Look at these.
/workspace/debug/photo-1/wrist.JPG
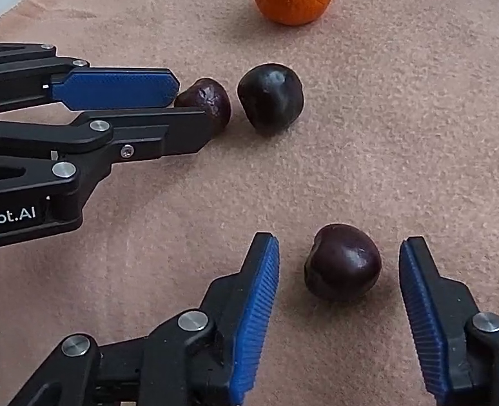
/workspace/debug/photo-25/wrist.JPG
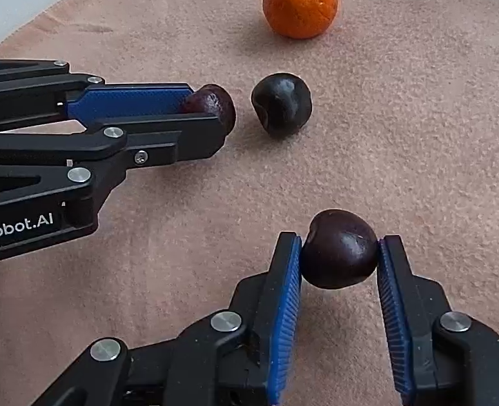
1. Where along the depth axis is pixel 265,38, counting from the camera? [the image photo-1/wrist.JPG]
18.8 centimeters
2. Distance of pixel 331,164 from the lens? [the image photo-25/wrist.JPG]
16.4 centimeters
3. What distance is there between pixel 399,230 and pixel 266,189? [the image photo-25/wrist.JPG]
5.7 centimeters
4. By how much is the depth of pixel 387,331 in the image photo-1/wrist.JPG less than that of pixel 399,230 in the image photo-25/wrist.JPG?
2.4 centimeters
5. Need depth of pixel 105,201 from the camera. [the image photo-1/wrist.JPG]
16.7 centimeters
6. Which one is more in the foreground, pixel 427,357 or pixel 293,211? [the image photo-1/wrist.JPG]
pixel 427,357
